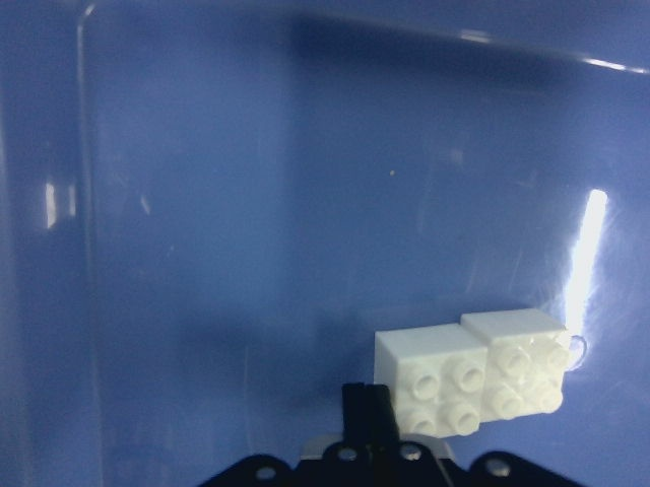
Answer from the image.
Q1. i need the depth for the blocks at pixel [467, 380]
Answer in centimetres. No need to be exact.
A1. Its depth is about 15cm.

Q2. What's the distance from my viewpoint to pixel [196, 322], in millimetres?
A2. 145mm or so.

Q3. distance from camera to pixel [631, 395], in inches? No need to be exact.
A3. Somewhere near 8in.

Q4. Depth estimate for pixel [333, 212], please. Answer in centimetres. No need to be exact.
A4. I'd estimate 15cm.

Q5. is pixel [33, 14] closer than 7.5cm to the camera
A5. no

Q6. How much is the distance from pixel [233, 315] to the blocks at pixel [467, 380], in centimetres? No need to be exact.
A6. Estimated: 8cm.

